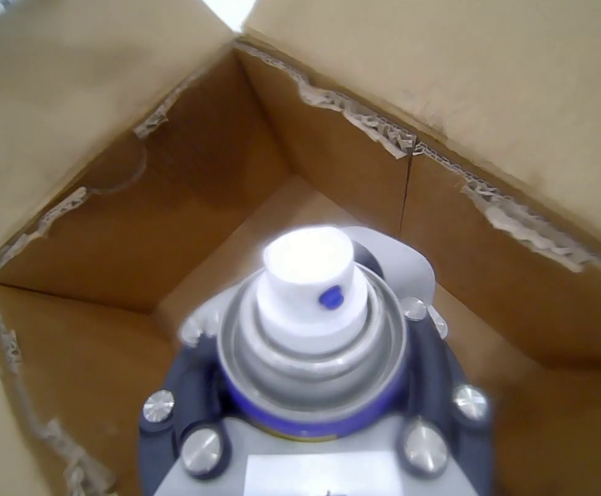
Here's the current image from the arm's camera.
> Which object, the spot at pixel column 453, row 188 or the spot at pixel column 48, row 59, has more distance to the camera?
The spot at pixel column 48, row 59.
> Along the viewing direction, how far away is the spot at pixel column 200, row 62?
0.196 metres.
> From where this photo was taken, how far away is the spot at pixel column 134, row 257?
0.259 metres.
> Tell me how far into the scene the spot at pixel column 139, row 49 sits, measured from the camera.
0.193 metres.
> Looking at this photo, what's the depth of the spot at pixel column 365, row 88?
0.146 metres.
> Please tell me the depth of the spot at pixel column 474, row 55 as seen from the camera.
0.121 metres.
> Q: distance between the spot at pixel column 134, row 257 and the spot at pixel column 453, row 188?
0.250 metres.
> How much distance lies between the spot at pixel column 365, row 88 and the spot at pixel column 474, row 55, point to point?
0.050 metres.
